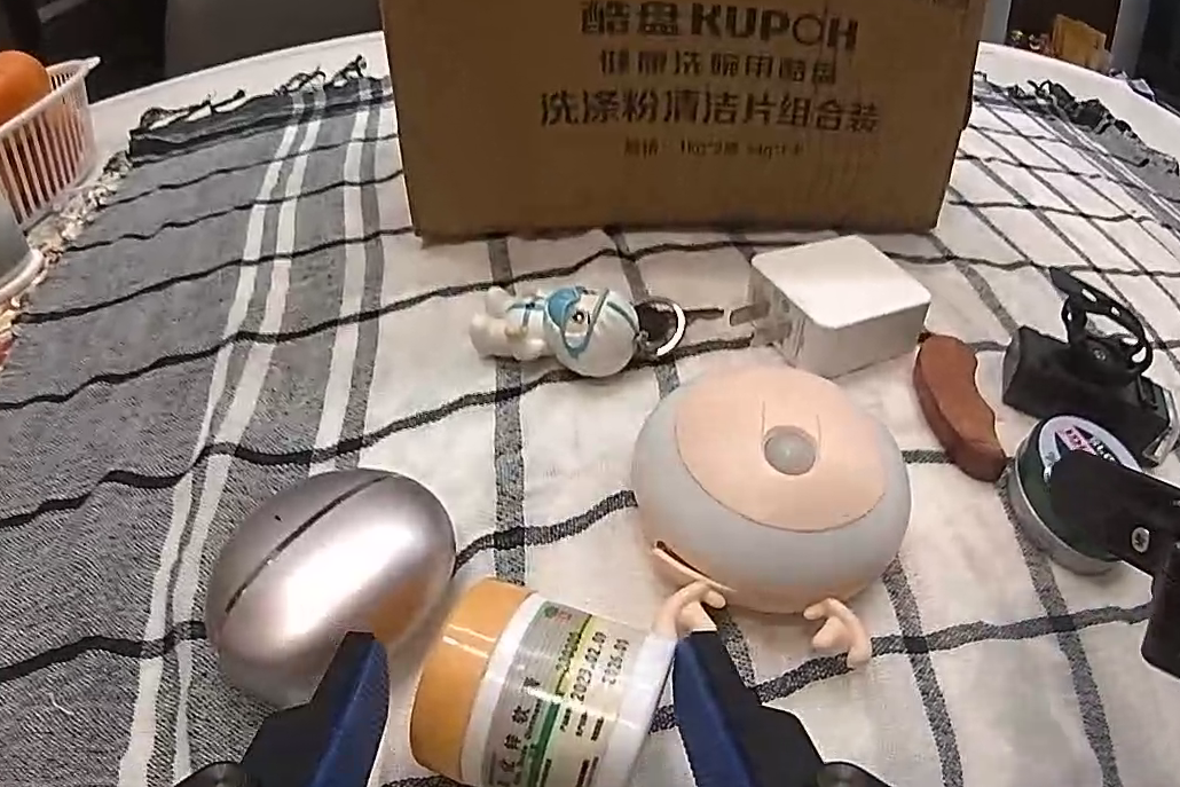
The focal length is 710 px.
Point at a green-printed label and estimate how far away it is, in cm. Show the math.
Pixel: (539, 713)
Edge pixels: (489, 685), (611, 727)
Apparent size = √((611 − 489)² + (727 − 685)²) = 129 px
Physical size ≈ 2.1 cm
Distance from the camera = focal length × physical size ÷ apparent size = 710 × 2.1 ÷ 129 = 11.6 cm
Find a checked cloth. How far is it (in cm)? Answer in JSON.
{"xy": [986, 733], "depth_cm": 13.3}
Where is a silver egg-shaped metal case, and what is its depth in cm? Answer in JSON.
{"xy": [327, 581], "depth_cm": 14.4}
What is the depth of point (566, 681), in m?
0.113
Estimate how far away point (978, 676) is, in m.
0.142
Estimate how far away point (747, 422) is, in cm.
15.8
